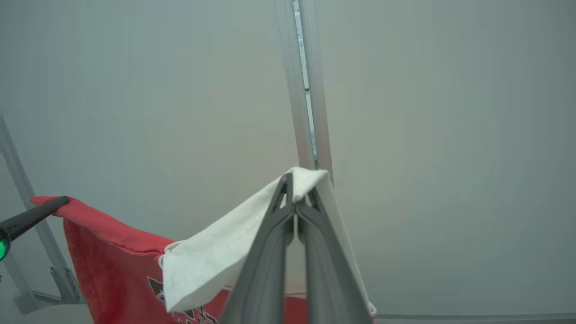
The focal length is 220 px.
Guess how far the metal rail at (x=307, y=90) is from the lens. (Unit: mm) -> I'd say 386 millimetres.
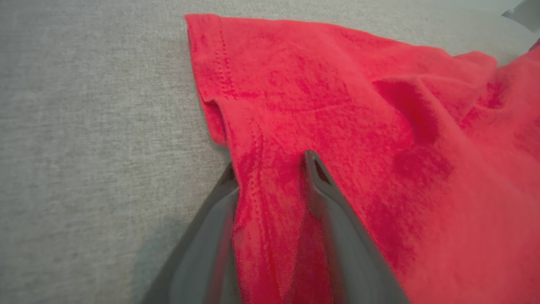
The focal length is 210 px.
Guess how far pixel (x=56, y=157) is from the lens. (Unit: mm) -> I'd say 69 millimetres.
